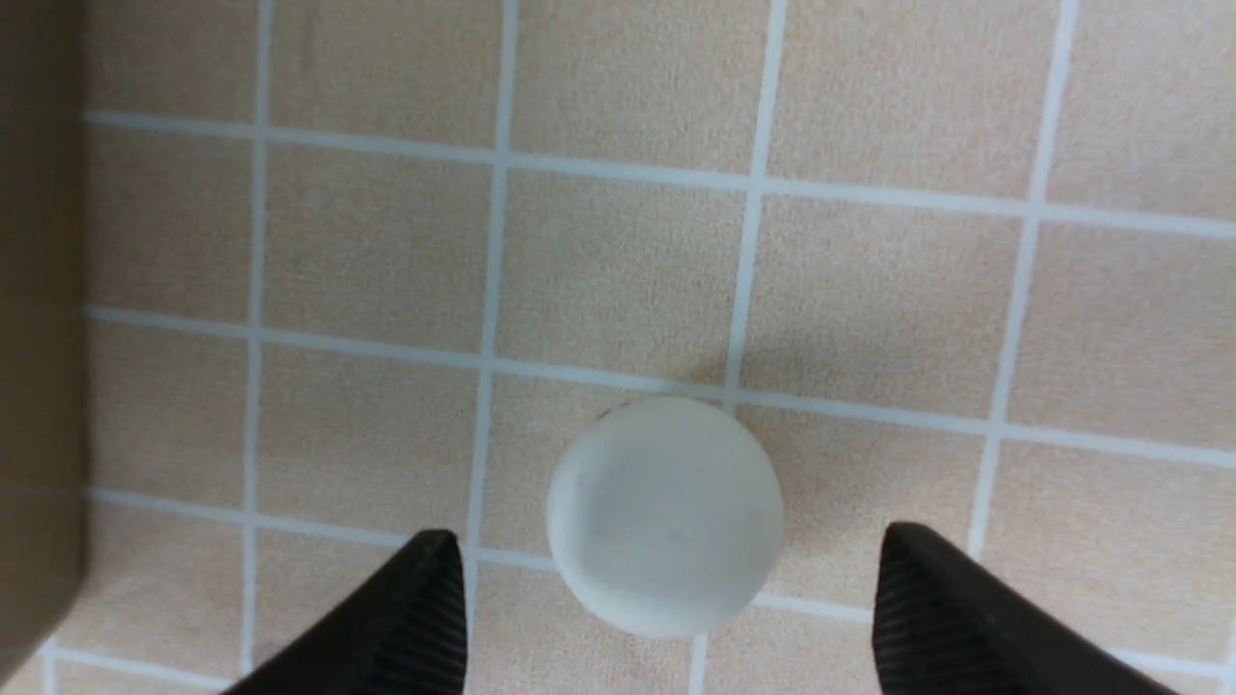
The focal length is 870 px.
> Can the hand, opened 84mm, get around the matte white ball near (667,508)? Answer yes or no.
Yes.
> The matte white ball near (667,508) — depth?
Roughly 12.6cm.
